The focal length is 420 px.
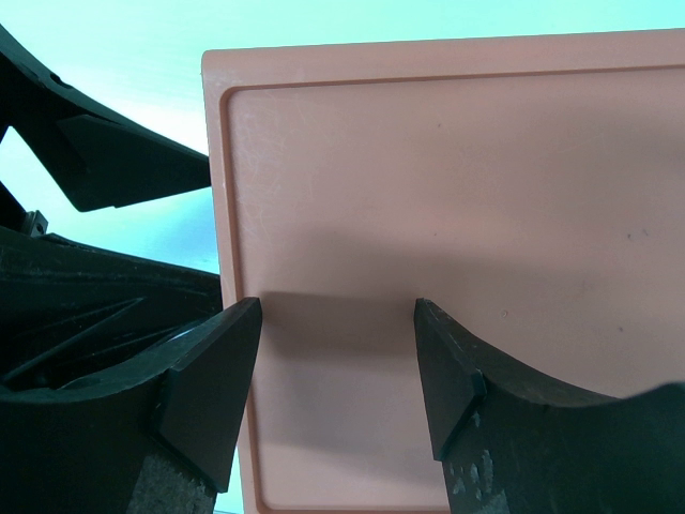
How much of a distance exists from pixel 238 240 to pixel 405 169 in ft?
0.21

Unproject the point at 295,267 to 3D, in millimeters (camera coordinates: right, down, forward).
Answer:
(-20, 5, 153)

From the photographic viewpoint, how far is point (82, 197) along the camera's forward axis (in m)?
0.21

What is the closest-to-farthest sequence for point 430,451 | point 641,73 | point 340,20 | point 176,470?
1. point 176,470
2. point 641,73
3. point 430,451
4. point 340,20

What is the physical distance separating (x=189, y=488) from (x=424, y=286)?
3.75 inches

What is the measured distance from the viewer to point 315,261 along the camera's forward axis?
0.499ft

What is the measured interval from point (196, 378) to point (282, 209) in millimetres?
73

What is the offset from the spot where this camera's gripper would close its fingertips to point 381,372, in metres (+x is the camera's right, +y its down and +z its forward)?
(0.017, 0.025, 0.008)

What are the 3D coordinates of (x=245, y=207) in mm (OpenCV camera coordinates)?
(-38, -17, 150)

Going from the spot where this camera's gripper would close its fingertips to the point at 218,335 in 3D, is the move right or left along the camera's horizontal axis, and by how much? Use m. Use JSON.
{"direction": "left", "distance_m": 0.028}

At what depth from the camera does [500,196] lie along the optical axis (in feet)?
0.47

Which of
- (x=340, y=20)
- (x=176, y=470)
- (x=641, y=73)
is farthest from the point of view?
(x=340, y=20)

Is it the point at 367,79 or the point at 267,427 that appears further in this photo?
the point at 267,427

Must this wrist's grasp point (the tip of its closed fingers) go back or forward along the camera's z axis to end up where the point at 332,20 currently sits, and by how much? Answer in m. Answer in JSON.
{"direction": "forward", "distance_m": 0.186}

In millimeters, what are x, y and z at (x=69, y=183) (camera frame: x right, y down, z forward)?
(-139, -34, 204)

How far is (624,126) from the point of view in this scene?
0.14 metres

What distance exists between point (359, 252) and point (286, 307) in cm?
3.4

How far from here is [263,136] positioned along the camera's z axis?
0.14 metres

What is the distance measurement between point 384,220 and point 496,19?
10.66 inches

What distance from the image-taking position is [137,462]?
68mm

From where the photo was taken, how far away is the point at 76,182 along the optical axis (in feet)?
0.67

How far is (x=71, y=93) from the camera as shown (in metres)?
0.18

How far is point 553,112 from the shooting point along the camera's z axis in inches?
5.43

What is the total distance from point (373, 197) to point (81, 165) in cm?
14.8

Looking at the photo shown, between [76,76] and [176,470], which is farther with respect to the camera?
[76,76]

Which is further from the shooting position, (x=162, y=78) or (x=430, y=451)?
(x=162, y=78)

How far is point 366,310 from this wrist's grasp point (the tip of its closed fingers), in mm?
12
